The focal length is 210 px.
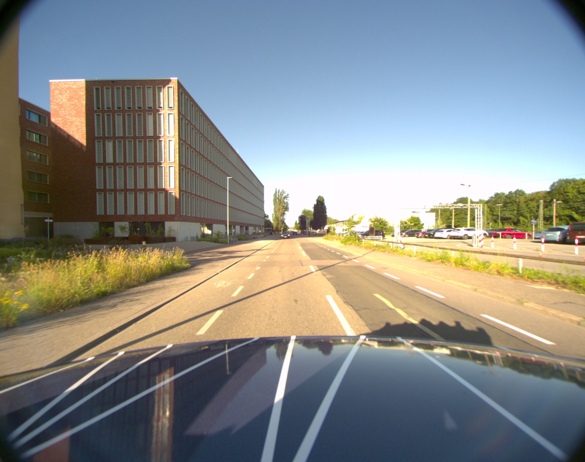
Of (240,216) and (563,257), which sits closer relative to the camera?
(563,257)

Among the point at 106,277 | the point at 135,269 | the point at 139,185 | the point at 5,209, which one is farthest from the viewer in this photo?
the point at 139,185

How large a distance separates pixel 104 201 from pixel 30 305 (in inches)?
1210

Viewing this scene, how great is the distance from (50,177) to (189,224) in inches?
1001

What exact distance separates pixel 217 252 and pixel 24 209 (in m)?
20.0

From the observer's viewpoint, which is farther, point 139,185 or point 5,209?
point 139,185

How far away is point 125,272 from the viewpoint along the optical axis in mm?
6381

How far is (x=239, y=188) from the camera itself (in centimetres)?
5307

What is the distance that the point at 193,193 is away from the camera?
99.1 ft

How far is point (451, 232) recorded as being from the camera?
2816 centimetres

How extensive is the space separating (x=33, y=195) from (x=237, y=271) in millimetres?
52767

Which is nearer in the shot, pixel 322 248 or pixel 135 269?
pixel 135 269

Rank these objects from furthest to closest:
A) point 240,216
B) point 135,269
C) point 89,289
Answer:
point 240,216, point 135,269, point 89,289

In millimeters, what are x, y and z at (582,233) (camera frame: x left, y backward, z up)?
(-21702, -15428, -4)

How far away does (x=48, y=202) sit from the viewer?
3245cm

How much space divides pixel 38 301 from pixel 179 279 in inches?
142

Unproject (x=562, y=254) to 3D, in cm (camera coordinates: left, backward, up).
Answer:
(-1558, -1188, -123)

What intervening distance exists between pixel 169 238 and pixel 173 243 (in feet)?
4.10

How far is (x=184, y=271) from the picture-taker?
887cm

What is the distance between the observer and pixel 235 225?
50.8 m

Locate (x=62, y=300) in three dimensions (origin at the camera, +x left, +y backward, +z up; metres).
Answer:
(4.85, -4.32, -1.40)

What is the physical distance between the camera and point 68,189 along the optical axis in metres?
26.9

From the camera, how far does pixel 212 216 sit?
120ft
